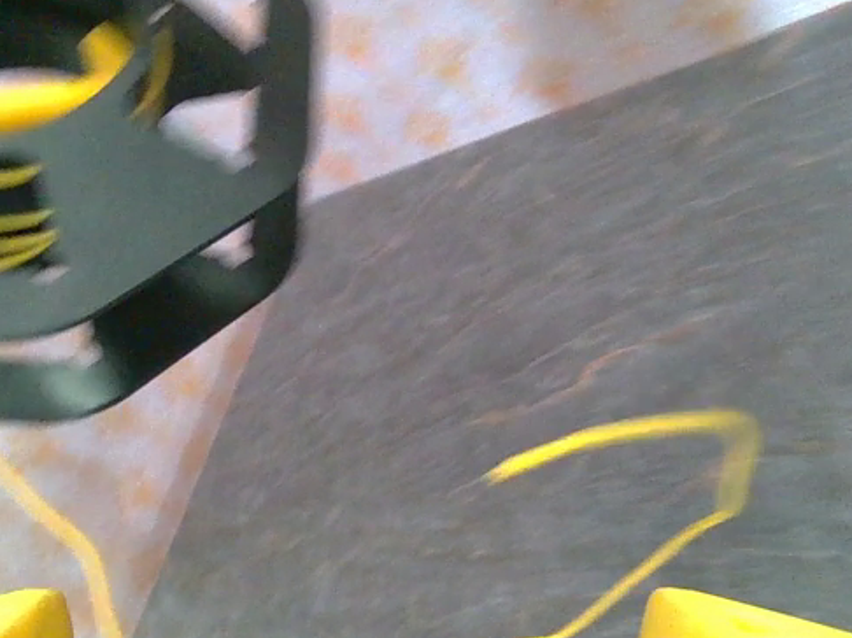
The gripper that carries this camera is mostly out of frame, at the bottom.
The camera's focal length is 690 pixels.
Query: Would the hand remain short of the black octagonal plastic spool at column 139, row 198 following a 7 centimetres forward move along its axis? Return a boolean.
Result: true
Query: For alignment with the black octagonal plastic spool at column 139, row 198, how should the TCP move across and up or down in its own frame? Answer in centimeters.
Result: left by 7.1 centimetres; up by 2.3 centimetres
